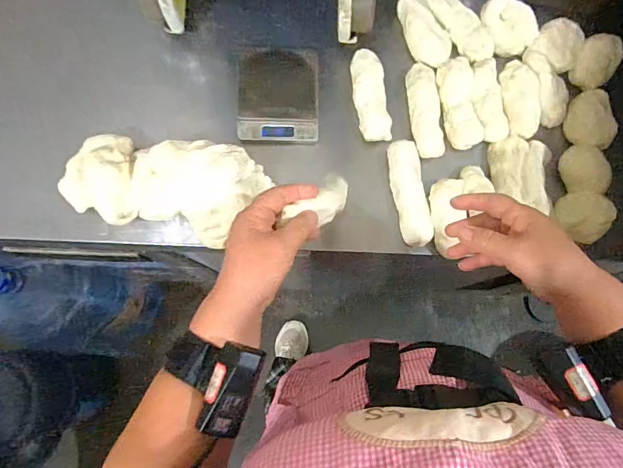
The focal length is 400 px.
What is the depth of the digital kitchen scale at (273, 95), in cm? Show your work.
Edges: (277, 48), (277, 141)
Actual size ≈ 12.3 cm
Apparent size = 141 - 48 = 93 px
Distance = focal length × actual size / apparent size = 400 × 12.3 / 93 = 52.9 cm
